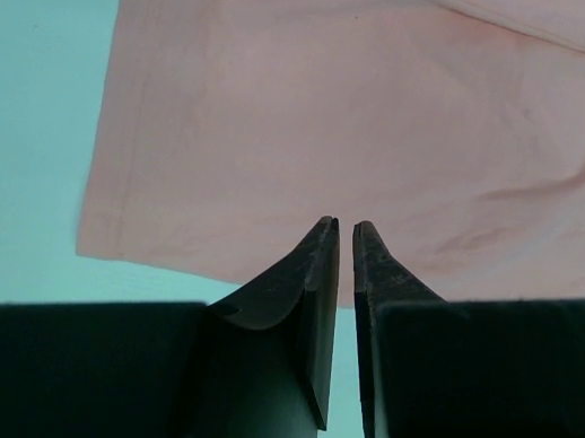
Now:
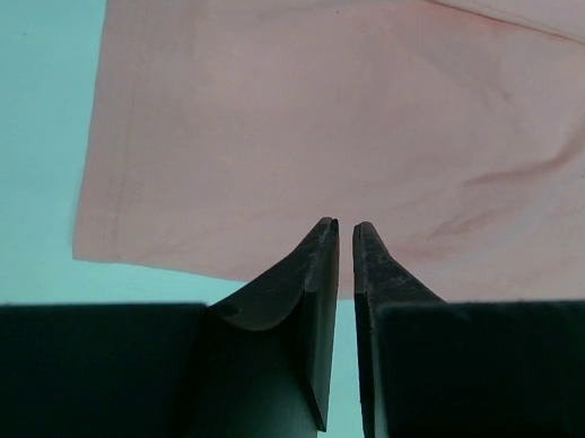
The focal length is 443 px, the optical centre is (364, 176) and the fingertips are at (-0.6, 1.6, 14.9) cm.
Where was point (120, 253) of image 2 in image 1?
[123, 251]
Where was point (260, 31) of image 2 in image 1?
[275, 33]
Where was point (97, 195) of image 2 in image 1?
[103, 193]
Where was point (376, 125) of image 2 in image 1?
[390, 135]
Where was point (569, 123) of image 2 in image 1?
out of view
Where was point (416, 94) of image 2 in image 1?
[432, 105]
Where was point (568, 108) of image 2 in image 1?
out of view
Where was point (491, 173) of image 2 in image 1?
[506, 189]
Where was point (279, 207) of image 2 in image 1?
[286, 212]
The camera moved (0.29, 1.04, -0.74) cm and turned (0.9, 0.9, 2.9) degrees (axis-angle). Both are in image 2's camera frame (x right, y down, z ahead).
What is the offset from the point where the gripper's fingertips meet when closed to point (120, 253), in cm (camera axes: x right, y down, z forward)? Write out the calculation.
In image 1: (123, 251)
Lens distortion: small
Corrected for the turn = (123, 251) rotated by (-0.9, -0.9, -2.9) degrees = (118, 271)
Parallax in y = 271 - 253 = 18 px
Pixels from centre = 271 - 176 = 95 px
Depth = (focal length * move down - pixels from centre * move ahead) / parallax = (443 * 1.04 - 95 * (-0.74)) / 18 = (460.72 - (-70.3)) / 18 = 531.02 / 18 = 29.5 cm
Right of the camera: about -16.4 cm
Down from the camera: about 5.2 cm
From the fingertips = (right, down, depth) - fingertips = (-16.4, 5.2, 29.5) - (-0.6, 1.6, 14.9) = (-15.8, 3.6, 14.6) cm
Is that point where the fingertips would close? no
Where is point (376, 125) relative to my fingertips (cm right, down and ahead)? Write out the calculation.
In image 1: (390, 135)
Lens distortion: small
Corrected for the turn = (390, 135) rotated by (-0.9, -0.9, -2.9) degrees = (381, 141)
Parallax in y = 141 - 125 = 16 px
Pixels from centre = 141 - 176 = -35 px
Depth = (focal length * move down - pixels from centre * move ahead) / parallax = (443 * 1.04 - (-35) * (-0.74)) / 16 = (460.72 - 25.9) / 16 = 434.82 / 16 = 27.2 cm
Right of the camera = (x - centre x) * depth / focal length = (376 - 364) * 27.2 / 443 = 0.7 cm
Down from the camera = (y - centre y) * depth / focal length = (125 - 176) * 27.2 / 443 = -3.1 cm
From the fingertips = (right, down, depth) - fingertips = (0.7, -3.1, 27.2) - (-0.6, 1.6, 14.9) = (1.3, -4.7, 12.3) cm
Is that point where the fingertips would close? no
